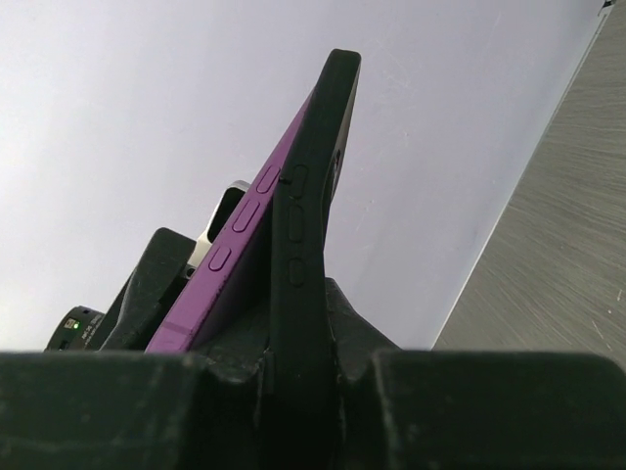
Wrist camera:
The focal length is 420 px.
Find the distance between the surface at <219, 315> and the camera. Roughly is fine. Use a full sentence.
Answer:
Seen from the camera, the surface at <219, 315> lies at a depth of 10 centimetres.
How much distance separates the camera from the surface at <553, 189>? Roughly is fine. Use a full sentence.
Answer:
Relative to the camera, the surface at <553, 189> sits at a depth of 53 centimetres.
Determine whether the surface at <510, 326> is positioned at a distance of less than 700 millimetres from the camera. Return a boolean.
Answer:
true
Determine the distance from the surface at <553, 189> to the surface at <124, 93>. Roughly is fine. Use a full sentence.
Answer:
From the surface at <553, 189> to the surface at <124, 93> it is 60 centimetres.
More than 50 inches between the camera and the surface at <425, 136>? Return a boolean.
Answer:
false
